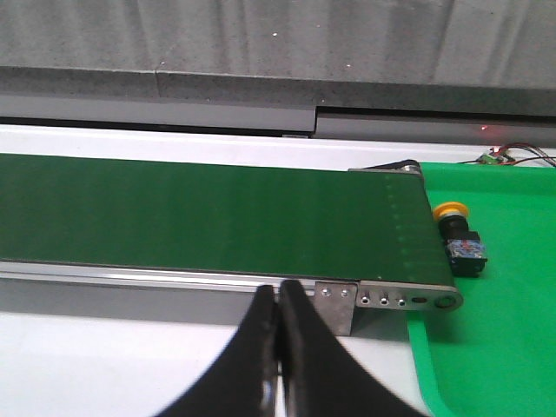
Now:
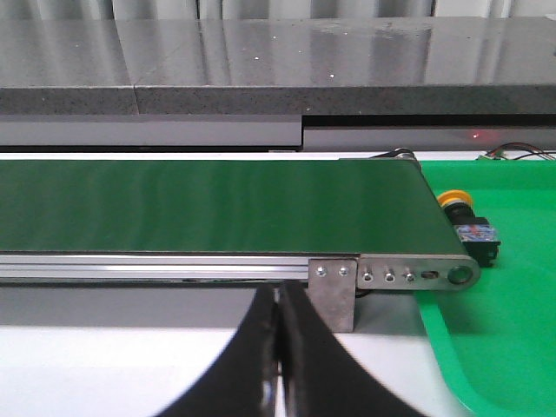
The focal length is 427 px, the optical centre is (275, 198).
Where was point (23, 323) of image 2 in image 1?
[69, 312]
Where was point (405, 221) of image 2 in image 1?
[402, 245]
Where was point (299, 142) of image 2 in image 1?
[312, 129]
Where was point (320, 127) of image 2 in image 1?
[333, 114]
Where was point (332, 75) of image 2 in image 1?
[348, 64]
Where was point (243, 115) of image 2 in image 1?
[260, 101]
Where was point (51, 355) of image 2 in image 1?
[96, 344]
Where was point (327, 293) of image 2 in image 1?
[330, 307]
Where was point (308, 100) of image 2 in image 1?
[324, 92]
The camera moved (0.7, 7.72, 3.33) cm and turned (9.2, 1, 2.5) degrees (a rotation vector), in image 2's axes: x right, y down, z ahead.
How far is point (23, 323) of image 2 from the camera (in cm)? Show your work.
Same point in image 1: (69, 312)
Lens distortion: small
Without the rotation = (69, 312) rotated by (-9.2, -1, -2.5) degrees = (54, 401)
Parallax in y = 401 - 323 = 78 px
Pixels from centre = 401 - 198 = 203 px
Depth = (focal length × move down - pixels from centre × move ahead) / parallax = (427 × 7.72 - 203 × 3.33) / 78 = (3296.44 - 675.99) / 78 = 2620.45 / 78 = 33.6 cm
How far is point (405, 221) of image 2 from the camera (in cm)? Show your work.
Same point in image 1: (402, 245)
Lens distortion: small
Without the rotation = (402, 245) rotated by (-9.2, -1, -2.5) degrees = (401, 310)
Parallax in y = 310 - 221 = 89 px
Pixels from centre = 310 - 198 = 112 px
Depth = (focal length × move down - pixels from centre × move ahead) / parallax = (427 × 7.72 - 112 × 3.33) / 89 = (3296.44 - 372.96) / 89 = 2923.48 / 89 = 32.8 cm
